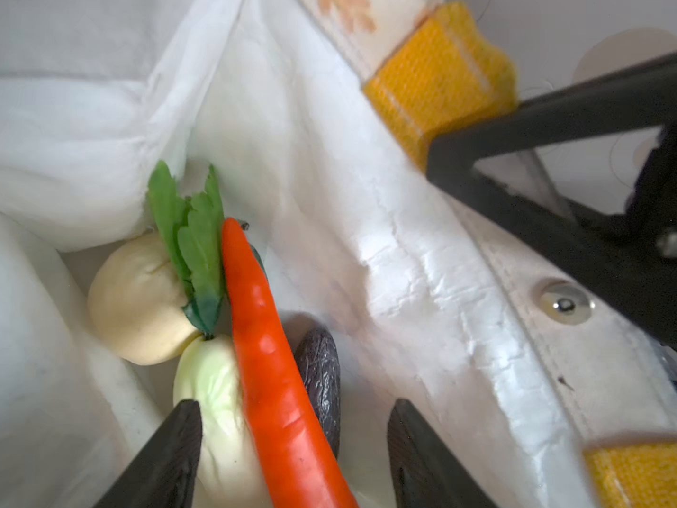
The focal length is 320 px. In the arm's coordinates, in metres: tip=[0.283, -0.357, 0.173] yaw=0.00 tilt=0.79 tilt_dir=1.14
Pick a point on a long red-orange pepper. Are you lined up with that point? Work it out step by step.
Long red-orange pepper: pixel (305, 481)
Where the gripper would land if lowered vertically: (226, 376)
Offset right in the picture ≈ 0.033 m
Offset up in the picture ≈ -0.042 m
Picture right, in the arm's axes = (cos(yaw), sin(yaw)) = (cos(0.00), sin(0.00)) = (1.000, 0.000)
Picture up, in the arm's axes = (-sin(yaw), cos(yaw)) = (0.000, 1.000)
Move = offset right × picture right + offset up × picture up = 0.033 × (1.000, 0.000) + (-0.042) × (0.000, 1.000) = (0.033, -0.042) m
New position = tip + move = (0.283, -0.357) + (0.033, -0.042) = (0.316, -0.399) m
Length of the move = √(0.033² + (-0.042)²) = 0.053 m
Lined up (within 0.02 m)? 0.053 ≥ 0.02, so no
